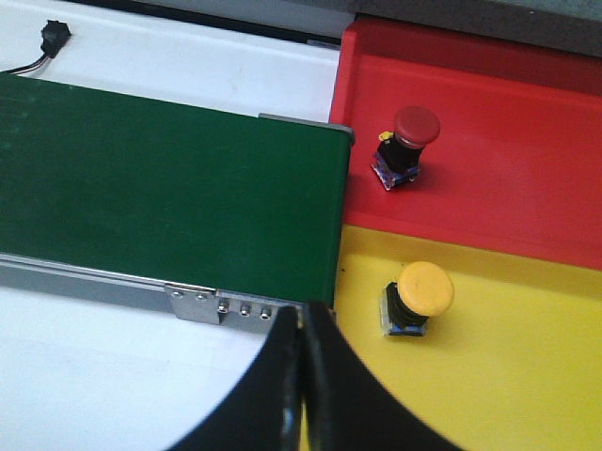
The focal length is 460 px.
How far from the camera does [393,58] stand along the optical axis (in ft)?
1.689

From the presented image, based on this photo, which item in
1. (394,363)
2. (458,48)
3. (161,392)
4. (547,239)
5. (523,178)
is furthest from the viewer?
(458,48)

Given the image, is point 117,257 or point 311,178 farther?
point 311,178

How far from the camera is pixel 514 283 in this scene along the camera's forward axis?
0.392m

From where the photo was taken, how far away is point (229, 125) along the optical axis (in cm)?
36.8

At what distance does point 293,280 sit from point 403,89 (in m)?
0.284

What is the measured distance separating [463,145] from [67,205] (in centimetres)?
36.0

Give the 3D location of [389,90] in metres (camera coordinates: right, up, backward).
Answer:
(0.098, 0.132, -0.496)

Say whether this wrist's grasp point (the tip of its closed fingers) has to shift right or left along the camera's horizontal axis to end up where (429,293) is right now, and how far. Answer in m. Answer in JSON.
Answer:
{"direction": "right", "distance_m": 0.084}

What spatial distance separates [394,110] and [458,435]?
0.305 m

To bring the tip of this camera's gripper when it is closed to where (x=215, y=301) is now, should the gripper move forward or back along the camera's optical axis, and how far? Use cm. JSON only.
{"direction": "forward", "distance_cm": 19.3}

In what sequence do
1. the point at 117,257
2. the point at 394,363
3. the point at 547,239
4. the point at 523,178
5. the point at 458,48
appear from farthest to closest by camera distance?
1. the point at 458,48
2. the point at 523,178
3. the point at 547,239
4. the point at 394,363
5. the point at 117,257

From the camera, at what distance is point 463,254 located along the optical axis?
0.380 metres

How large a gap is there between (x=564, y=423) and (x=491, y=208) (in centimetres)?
18.2

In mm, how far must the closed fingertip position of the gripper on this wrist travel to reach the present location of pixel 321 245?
208

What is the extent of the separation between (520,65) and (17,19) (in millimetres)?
540

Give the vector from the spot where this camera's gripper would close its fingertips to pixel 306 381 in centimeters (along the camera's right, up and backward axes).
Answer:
(-0.1, 0.0, 2.7)

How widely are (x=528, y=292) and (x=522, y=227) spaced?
0.203 ft

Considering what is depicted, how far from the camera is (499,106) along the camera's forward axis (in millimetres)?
495

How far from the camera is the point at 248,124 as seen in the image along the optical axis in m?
0.370

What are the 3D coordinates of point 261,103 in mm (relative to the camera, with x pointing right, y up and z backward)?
(-37, 113, -470)

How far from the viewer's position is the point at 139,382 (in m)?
0.336

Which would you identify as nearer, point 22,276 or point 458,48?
point 22,276

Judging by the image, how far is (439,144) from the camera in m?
0.464

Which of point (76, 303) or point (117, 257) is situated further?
point (76, 303)

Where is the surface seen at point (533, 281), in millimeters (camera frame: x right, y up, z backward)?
(196, -56, -389)

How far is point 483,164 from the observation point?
0.455 meters
